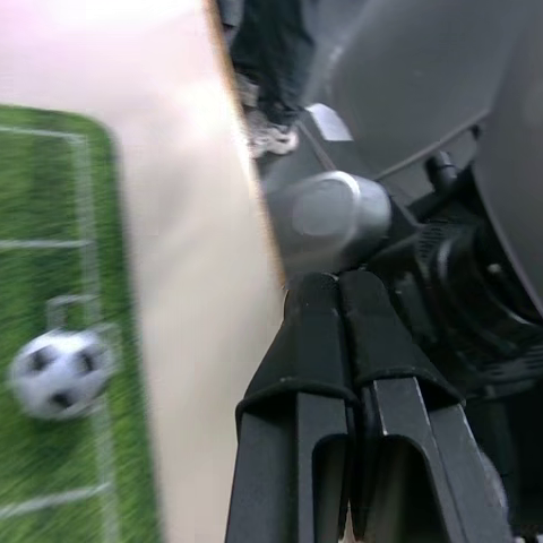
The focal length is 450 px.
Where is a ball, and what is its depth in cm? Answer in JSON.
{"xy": [60, 372], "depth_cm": 10.9}
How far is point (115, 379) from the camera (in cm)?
13.2
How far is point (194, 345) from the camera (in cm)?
14.8
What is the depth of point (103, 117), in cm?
18.0
